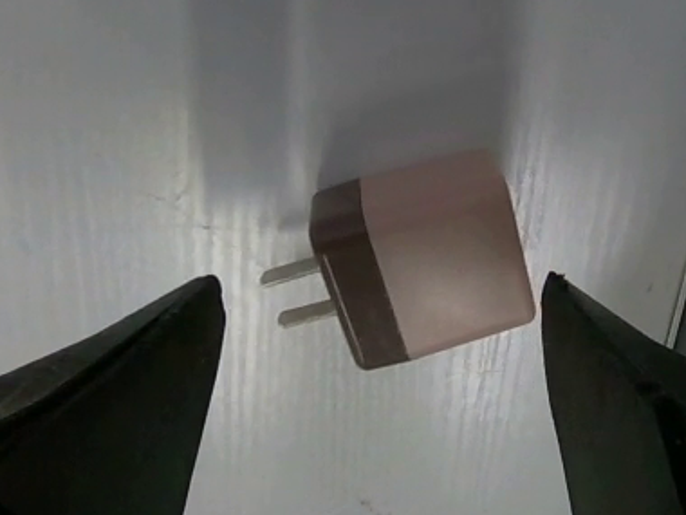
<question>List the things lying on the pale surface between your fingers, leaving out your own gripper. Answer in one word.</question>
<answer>Charger</answer>
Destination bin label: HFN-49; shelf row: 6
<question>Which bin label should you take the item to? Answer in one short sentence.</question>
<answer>The item should go to the bin labelled HFN-49.</answer>
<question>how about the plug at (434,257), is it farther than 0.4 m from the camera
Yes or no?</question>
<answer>No.</answer>
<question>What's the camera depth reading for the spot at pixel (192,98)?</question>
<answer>0.167 m.</answer>
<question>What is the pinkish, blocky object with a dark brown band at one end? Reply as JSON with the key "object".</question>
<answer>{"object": "plug-in power adapter"}</answer>
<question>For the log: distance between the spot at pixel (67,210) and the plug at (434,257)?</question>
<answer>0.092 m.</answer>
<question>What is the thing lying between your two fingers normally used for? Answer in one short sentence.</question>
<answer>It is normally plugged into a wall outlet to power or charge a device.</answer>
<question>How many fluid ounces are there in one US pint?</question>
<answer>16 fluid ounces</answer>
